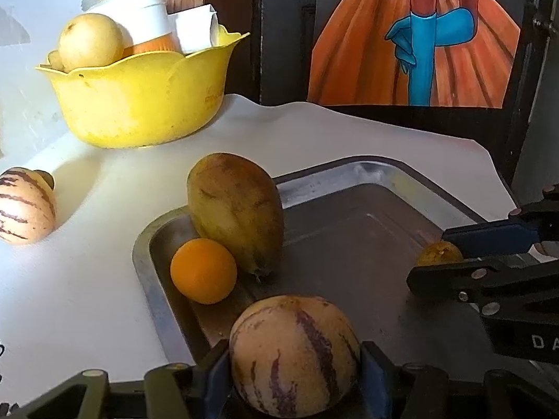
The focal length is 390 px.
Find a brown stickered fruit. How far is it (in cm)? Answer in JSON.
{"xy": [235, 206], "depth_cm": 19.7}
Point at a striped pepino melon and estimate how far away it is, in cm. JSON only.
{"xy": [293, 350], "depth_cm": 12.3}
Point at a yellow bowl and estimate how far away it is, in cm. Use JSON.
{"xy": [149, 98], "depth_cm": 29.0}
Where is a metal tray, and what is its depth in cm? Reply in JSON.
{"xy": [360, 218], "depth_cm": 25.7}
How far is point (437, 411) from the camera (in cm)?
7.4
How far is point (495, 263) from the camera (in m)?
0.150
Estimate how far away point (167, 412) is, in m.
0.076
